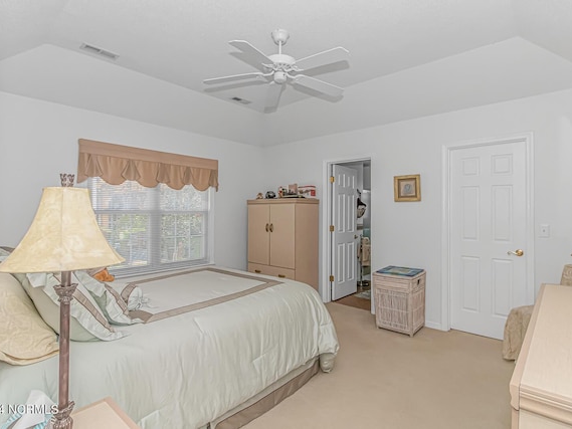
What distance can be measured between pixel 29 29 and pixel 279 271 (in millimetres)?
3417

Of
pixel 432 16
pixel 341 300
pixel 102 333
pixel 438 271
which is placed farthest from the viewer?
pixel 341 300

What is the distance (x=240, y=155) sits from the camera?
16.2 feet

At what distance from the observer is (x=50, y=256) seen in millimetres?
908

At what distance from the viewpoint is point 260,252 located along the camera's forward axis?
4628mm

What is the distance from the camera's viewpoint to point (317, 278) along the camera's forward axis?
461 centimetres

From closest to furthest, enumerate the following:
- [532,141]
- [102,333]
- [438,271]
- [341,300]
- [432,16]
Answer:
[102,333]
[432,16]
[532,141]
[438,271]
[341,300]

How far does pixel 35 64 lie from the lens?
8.92ft

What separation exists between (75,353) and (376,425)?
1748 mm

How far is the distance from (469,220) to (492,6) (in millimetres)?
2086

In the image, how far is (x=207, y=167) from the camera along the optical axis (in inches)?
174

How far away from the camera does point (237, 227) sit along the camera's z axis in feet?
16.1

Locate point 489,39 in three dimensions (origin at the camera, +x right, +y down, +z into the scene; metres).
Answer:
(1.62, -1.39, 2.55)

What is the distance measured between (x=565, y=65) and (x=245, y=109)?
3284 millimetres

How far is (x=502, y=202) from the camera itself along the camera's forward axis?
3.27 meters

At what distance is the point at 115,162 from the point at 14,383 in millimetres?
2760

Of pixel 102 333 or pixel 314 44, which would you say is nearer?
pixel 102 333

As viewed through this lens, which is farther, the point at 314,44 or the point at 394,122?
the point at 394,122

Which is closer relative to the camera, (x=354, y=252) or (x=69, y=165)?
(x=69, y=165)

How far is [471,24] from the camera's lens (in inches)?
91.9

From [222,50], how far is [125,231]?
229 centimetres

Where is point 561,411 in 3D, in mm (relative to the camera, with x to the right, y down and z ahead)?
(771, 551, 894)

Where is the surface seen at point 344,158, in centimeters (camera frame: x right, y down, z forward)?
(80, -77, 438)
